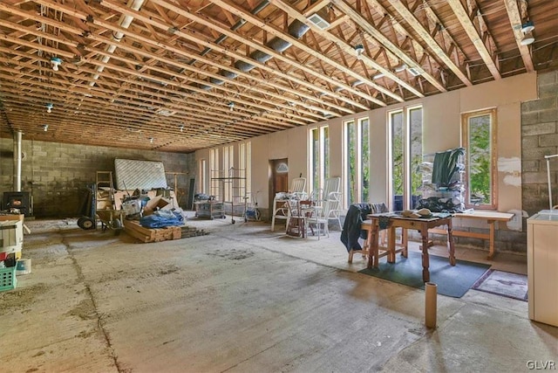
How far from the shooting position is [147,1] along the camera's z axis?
3.36 meters

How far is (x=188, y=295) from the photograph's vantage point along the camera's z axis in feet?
10.4

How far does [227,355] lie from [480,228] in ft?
17.7

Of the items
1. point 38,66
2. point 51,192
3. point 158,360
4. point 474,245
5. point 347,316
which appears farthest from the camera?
point 51,192

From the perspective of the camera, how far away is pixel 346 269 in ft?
13.4

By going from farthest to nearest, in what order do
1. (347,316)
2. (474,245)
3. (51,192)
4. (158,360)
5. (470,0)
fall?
(51,192) > (474,245) > (470,0) > (347,316) > (158,360)

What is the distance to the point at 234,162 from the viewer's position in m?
12.2

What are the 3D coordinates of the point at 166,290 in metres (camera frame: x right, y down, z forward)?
(-1.36, 1.26, 3.33)

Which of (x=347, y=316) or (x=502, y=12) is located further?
(x=502, y=12)

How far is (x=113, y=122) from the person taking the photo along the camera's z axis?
8.45m

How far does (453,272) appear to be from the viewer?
3938 millimetres

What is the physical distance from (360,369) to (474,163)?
17.4 feet

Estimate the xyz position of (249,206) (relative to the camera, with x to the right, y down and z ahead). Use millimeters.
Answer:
(-1158, 795, 10883)

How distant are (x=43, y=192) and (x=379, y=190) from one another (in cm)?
1332

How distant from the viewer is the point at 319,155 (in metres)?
8.62

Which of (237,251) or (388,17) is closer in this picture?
(388,17)

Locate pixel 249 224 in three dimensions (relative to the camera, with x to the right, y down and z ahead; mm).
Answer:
(-953, 1251, 8953)

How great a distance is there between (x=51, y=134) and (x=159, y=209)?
648cm

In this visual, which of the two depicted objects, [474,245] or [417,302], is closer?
[417,302]

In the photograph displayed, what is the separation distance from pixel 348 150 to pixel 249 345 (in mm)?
6567

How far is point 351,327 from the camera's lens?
95.8 inches

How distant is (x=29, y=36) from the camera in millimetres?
3961

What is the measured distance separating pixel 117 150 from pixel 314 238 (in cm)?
1139
